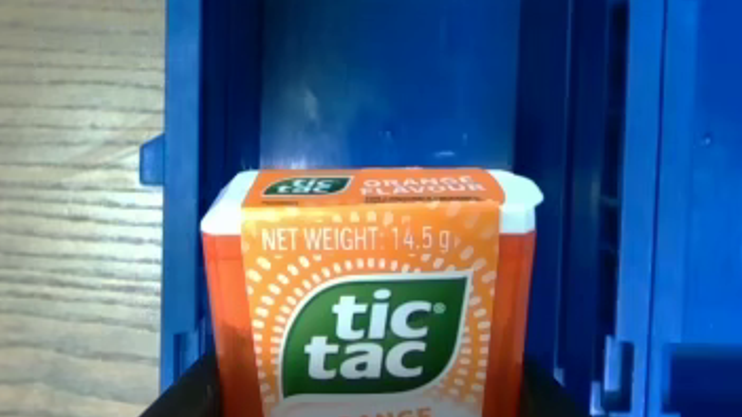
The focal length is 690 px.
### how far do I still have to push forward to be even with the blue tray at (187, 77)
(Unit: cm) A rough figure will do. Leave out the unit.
5

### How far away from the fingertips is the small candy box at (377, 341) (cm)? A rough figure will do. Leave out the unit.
2

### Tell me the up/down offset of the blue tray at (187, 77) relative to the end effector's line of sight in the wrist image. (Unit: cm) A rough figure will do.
up: 3

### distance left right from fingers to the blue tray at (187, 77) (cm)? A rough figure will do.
left: 4

